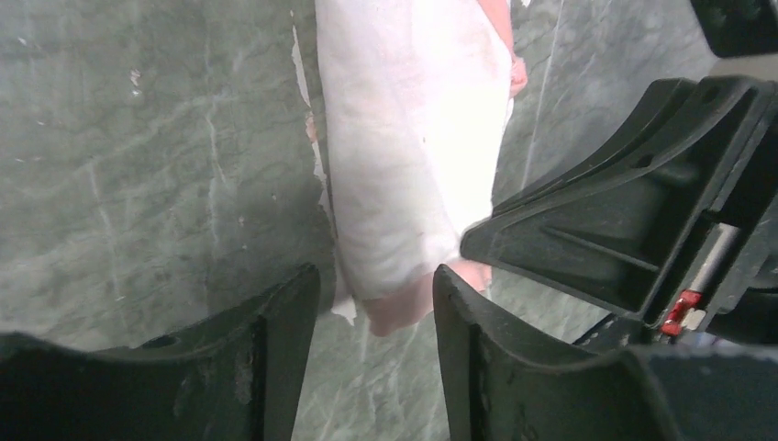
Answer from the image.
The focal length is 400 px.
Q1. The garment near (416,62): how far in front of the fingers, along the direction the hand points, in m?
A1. about 0.052 metres

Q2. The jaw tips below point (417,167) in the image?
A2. yep

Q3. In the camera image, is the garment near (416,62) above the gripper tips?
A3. yep

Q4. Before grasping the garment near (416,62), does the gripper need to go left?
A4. nope

